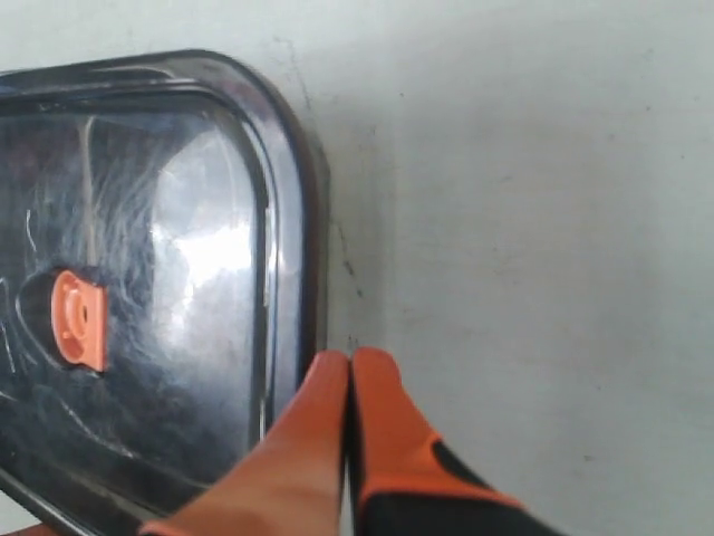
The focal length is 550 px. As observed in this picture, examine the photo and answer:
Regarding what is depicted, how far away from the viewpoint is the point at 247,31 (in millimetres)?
218

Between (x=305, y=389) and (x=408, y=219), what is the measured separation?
0.104m

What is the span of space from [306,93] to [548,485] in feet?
0.515

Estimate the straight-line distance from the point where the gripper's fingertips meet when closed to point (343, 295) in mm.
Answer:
90

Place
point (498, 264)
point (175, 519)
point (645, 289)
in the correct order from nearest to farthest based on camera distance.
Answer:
1. point (175, 519)
2. point (645, 289)
3. point (498, 264)

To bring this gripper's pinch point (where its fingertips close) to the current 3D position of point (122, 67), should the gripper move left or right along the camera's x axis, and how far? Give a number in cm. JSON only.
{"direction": "left", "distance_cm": 7.2}

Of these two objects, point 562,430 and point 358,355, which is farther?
point 562,430

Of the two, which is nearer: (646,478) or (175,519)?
(175,519)

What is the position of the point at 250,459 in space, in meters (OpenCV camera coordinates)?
(-0.014, 0.029, 0.075)

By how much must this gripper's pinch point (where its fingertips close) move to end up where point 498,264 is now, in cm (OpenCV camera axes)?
(4.5, -2.6, 5.5)

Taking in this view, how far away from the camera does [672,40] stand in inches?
5.58

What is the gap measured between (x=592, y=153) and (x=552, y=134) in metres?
0.012

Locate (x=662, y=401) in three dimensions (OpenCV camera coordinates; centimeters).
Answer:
(8.5, 4.3, 15.4)

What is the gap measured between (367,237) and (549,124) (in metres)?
0.073

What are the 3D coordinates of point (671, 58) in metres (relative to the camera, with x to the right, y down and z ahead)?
(0.080, -0.048, 0.142)

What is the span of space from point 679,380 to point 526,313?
0.143 feet

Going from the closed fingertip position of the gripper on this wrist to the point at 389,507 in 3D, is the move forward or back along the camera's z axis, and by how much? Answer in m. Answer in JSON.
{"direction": "back", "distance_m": 0.056}

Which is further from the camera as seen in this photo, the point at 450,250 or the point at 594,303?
the point at 450,250

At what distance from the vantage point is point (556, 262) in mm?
164

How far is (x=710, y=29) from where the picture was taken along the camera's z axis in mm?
137

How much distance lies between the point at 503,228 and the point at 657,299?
0.046 metres

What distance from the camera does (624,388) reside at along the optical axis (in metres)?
0.159

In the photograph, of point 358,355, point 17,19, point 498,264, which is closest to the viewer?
point 358,355

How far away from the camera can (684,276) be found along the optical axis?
14.7 cm

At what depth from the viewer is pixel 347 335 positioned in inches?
8.32

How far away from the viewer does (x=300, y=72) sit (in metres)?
0.207

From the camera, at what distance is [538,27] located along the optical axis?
0.159 meters
